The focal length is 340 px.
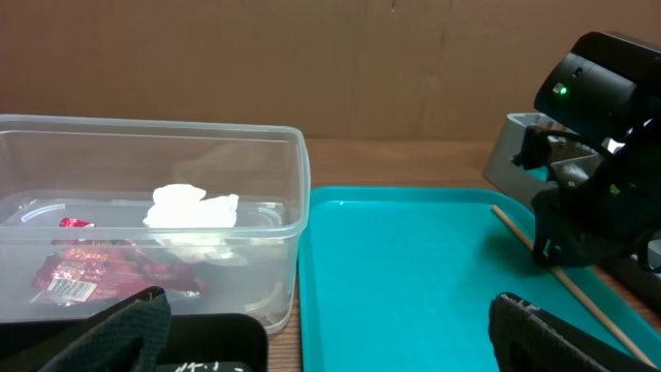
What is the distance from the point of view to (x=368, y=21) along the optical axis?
1.754 ft

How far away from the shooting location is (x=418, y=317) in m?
0.294

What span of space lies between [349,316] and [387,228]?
13.6cm

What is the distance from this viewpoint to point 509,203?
1.487ft

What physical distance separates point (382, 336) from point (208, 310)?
0.140 m

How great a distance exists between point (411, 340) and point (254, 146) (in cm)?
24.6

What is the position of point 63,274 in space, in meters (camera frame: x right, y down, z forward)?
(-0.180, 0.058, 0.223)

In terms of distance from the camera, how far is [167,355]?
0.234 meters

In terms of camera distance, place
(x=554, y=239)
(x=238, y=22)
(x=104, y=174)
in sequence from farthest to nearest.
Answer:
1. (x=238, y=22)
2. (x=104, y=174)
3. (x=554, y=239)

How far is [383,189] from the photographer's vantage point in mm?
446

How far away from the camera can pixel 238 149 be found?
36.9 centimetres

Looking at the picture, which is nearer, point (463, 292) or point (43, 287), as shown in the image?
point (43, 287)

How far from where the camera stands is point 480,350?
270 mm

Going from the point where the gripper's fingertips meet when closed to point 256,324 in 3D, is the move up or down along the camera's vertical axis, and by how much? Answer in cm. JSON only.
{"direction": "down", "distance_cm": 5.8}

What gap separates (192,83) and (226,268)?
1.372ft

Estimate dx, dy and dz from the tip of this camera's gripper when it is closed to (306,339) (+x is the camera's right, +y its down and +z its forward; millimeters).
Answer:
(-18, 81, 158)

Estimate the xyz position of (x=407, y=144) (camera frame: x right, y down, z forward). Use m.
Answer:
(0.144, -0.083, 0.638)

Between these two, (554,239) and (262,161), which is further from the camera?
(262,161)

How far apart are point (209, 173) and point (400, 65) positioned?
379 mm

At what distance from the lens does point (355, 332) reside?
27.7cm

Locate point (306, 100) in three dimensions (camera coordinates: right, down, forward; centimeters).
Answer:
(-4.4, -15.2, 58.7)

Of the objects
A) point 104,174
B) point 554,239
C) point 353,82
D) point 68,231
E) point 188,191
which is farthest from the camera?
point 353,82

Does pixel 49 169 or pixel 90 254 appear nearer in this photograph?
pixel 90 254

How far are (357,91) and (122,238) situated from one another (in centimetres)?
46.9

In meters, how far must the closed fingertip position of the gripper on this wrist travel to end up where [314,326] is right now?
0.198

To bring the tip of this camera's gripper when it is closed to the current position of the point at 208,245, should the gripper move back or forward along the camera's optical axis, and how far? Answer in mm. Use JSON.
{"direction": "forward", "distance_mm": 122}

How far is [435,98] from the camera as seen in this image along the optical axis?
0.623 meters
